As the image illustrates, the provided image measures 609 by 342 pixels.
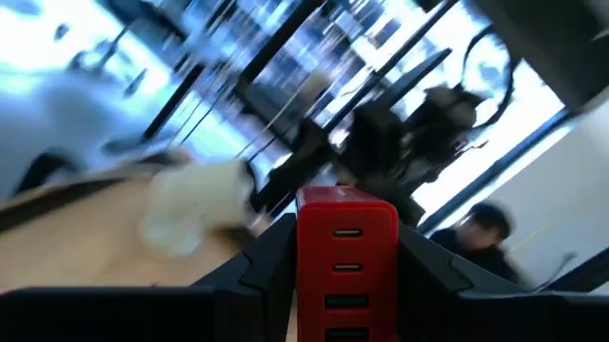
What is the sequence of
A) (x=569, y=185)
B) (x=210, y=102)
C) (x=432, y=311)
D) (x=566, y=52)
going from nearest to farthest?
(x=432, y=311), (x=210, y=102), (x=566, y=52), (x=569, y=185)

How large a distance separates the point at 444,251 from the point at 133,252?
475mm

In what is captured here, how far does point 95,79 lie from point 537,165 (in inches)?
159.11

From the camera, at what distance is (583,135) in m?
2.977

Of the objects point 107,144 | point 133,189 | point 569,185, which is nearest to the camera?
point 133,189

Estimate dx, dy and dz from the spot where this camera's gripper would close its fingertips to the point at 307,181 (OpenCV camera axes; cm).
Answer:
(-1.0, -1.0, 24.8)

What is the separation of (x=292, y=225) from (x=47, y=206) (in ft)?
1.443

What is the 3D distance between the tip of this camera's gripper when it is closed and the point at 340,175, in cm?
23.7

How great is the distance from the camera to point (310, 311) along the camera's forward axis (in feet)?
0.272

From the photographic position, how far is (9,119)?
58.53 inches

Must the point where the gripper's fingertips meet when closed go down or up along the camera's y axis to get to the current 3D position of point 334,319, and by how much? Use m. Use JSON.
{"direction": "down", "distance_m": 0.020}

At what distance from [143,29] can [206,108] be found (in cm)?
73.9

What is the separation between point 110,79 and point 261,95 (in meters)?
2.022

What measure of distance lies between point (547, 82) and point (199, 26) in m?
3.176

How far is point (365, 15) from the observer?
293.0 cm

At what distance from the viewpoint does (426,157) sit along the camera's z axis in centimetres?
35.4

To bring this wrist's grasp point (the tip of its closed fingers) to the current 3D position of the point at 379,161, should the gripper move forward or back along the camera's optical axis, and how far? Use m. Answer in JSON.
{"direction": "forward", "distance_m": 0.215}

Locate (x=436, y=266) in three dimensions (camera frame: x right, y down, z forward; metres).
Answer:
(0.028, 0.020, 0.068)

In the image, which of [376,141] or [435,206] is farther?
[435,206]

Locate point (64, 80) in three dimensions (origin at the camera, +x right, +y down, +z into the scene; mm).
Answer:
(-1592, -616, 1994)

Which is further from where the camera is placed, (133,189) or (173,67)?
(173,67)

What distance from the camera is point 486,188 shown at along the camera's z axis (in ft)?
10.938

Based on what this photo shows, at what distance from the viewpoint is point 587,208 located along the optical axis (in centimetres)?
303.9

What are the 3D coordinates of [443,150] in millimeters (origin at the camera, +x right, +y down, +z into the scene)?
(152, -26, 341)

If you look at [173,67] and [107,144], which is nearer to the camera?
[107,144]

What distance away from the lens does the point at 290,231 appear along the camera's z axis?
8.9cm

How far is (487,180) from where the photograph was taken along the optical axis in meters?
3.383
